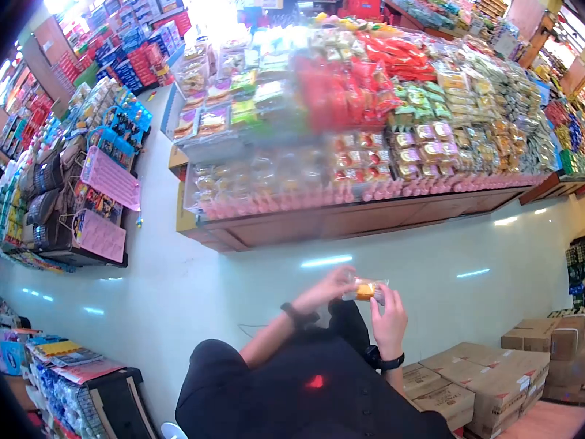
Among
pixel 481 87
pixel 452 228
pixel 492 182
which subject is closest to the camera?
pixel 481 87

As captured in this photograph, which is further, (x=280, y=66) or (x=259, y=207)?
(x=259, y=207)

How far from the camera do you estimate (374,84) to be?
72.5 centimetres

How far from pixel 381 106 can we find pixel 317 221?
0.683 metres

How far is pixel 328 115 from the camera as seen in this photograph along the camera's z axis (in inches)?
31.06

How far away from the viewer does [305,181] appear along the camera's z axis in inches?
34.09

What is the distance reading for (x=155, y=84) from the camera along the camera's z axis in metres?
2.243

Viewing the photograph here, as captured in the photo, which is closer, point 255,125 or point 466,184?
point 255,125

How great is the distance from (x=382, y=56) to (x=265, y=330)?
1004mm

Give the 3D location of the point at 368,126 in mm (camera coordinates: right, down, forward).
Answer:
(318, -396, 860)

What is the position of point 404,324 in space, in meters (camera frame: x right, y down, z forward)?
(0.235, 0.226, 0.401)

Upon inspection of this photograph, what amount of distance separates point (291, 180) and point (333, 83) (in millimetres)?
420

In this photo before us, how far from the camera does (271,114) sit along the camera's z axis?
2.394 feet

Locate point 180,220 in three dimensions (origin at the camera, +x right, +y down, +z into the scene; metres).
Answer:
(-0.594, 0.006, 1.089)

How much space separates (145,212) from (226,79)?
60.74 inches

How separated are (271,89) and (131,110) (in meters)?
1.863

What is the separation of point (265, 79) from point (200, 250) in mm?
1377

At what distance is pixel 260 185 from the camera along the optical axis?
2.905 feet

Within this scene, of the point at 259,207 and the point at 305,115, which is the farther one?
the point at 259,207

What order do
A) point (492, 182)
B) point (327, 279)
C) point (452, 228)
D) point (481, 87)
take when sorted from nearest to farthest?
1. point (327, 279)
2. point (481, 87)
3. point (492, 182)
4. point (452, 228)

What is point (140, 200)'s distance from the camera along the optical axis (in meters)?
1.729

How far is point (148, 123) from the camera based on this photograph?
6.325 ft

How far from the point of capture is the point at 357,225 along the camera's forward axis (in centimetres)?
139.0
